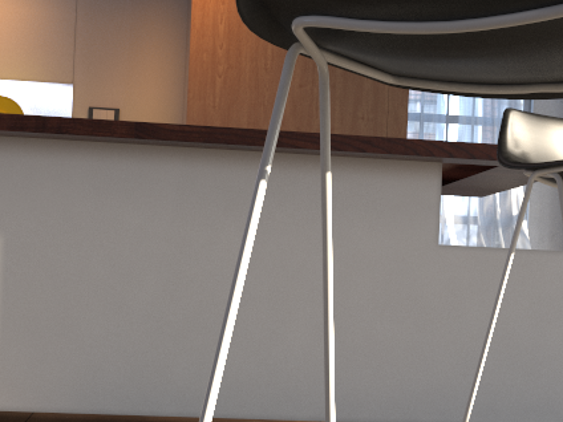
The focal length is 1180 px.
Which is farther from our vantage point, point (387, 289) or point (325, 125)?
point (387, 289)

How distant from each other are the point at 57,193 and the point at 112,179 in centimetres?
16

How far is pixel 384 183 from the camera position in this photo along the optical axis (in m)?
3.59

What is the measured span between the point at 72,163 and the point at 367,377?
42.9 inches

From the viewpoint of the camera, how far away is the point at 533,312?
11.9 ft

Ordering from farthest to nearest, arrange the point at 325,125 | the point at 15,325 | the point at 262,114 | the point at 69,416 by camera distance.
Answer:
the point at 262,114, the point at 69,416, the point at 15,325, the point at 325,125

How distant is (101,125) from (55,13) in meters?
2.96

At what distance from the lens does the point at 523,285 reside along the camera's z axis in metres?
3.62

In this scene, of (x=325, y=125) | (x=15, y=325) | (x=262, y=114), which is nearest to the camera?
(x=325, y=125)

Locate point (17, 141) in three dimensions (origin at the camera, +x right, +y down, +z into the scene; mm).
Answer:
(-773, -203, 3464)

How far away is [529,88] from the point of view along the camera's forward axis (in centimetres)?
120

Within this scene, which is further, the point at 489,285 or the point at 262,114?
the point at 262,114

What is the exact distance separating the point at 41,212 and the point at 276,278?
2.36 ft

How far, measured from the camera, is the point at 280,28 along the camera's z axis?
3.51 ft

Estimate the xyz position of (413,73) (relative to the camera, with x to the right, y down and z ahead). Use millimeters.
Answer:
(134, -139, 1209)

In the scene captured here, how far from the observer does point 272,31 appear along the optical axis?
3.52ft

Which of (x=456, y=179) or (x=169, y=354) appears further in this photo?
(x=456, y=179)

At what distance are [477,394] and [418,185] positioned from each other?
0.67 meters

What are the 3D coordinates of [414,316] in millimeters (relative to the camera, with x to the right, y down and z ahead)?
(407, 322, 3571)

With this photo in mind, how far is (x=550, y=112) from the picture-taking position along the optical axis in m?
15.6

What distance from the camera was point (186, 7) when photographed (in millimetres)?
6242

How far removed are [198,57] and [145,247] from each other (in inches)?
92.0

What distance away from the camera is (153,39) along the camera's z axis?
6.21 m
